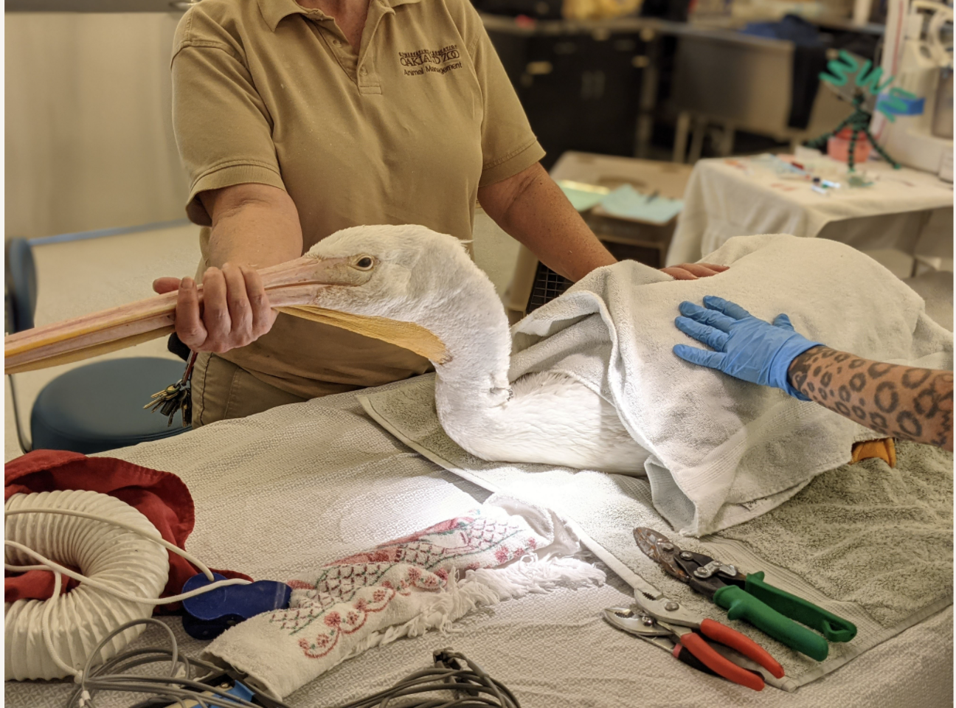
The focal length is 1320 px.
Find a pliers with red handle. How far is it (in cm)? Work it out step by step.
Pixel: (694, 640)
Edges: (608, 608), (782, 676)
Size in pixels = sqrt((782 - 608)^2 + (676 - 608)^2) = 187 px
Physical size: about 17.6 cm
Distance = focal length * physical size / size in pixels = 1320 * 17.6 / 187 = 124.2 cm
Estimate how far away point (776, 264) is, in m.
1.594
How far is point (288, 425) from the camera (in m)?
1.561
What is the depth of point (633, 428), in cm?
143.9
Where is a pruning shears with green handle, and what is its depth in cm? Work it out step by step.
Pixel: (751, 597)
Edges: (634, 538), (846, 641)
Size in pixels = sqrt((846 - 634)^2 + (641 - 538)^2) = 236 px
Physical size: about 22.9 cm
Distance = focal length * physical size / size in pixels = 1320 * 22.9 / 236 = 128.1 cm
